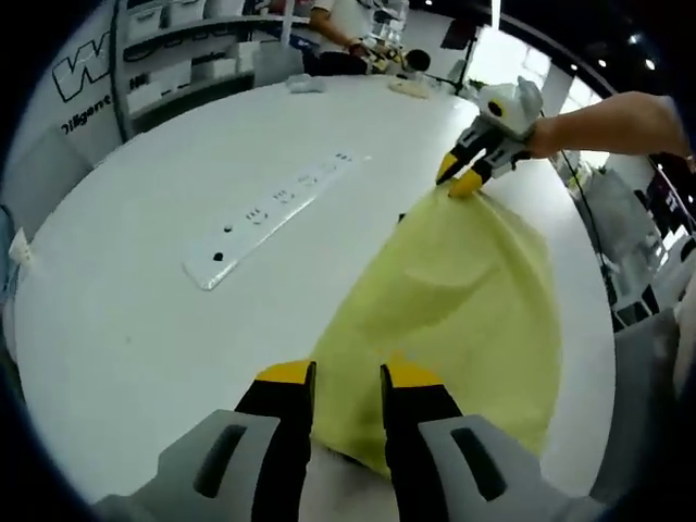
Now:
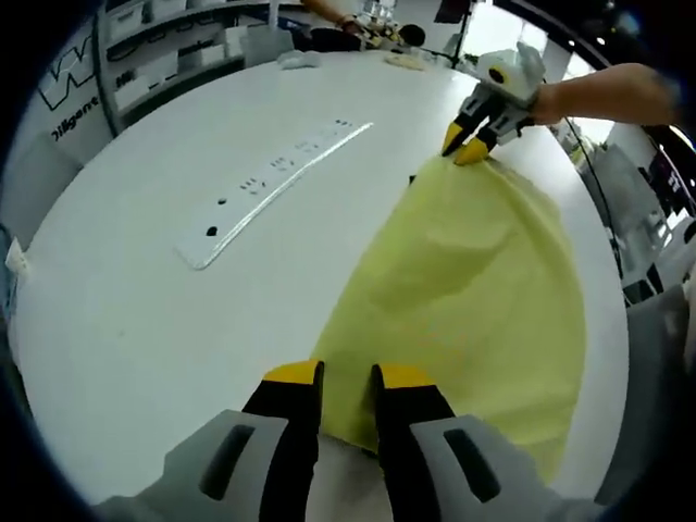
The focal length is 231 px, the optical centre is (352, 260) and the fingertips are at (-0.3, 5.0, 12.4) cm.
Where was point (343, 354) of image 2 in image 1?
[328, 375]
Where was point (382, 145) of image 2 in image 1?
[379, 177]
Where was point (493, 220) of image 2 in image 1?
[477, 255]
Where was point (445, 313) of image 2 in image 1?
[424, 342]
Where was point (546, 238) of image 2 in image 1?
[528, 273]
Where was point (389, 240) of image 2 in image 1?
[378, 274]
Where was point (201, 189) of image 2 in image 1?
[208, 214]
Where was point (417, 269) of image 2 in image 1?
[400, 301]
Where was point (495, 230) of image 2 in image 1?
[478, 265]
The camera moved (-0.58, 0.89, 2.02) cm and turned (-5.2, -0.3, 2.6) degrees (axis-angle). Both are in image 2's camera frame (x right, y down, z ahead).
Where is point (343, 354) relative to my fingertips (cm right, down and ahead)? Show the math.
Match in image 1: (328, 375)
Lens distortion: small
Without the rotation = (328, 375) rotated by (5.2, 0.3, -2.6) degrees = (335, 351)
Disparity in x = 335 - 343 = -8 px, too small to triangulate
Depth by eye ≈ 12.5 cm
Right of the camera ≈ -0.5 cm
Down from the camera ≈ 5.4 cm
Offset = (right, down, depth) - fingertips = (-0.5, 5.4, 12.5) - (-0.3, 5.0, 12.4) = (-0.2, 0.4, 0.1) cm
Is that point where the fingertips would close? yes
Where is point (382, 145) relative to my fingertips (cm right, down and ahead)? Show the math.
Match in image 1: (379, 177)
Lens distortion: small
Without the rotation = (379, 177) rotated by (5.2, 0.3, -2.6) degrees = (377, 151)
Disparity in y = 151 - 145 = 6 px, too small to triangulate
Depth by eye ≈ 25.8 cm
Right of the camera ≈ 3.7 cm
Down from the camera ≈ -14.2 cm
Offset = (right, down, depth) - fingertips = (3.7, -14.2, 25.8) - (-0.3, 5.0, 12.4) = (4.0, -19.2, 13.4) cm
Is that point where the fingertips would close? no
